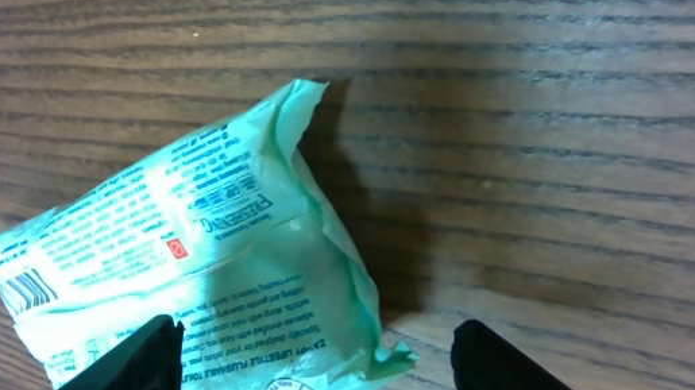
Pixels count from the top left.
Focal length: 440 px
Compared with the small barcode at column 26, row 290, which side edge of the frame is the teal packet at column 205, row 240 closer to, right or left?
right

To help a person at the camera spot the small barcode at column 26, row 290, should I tell them it's left or right of the teal packet at column 205, row 240?
left

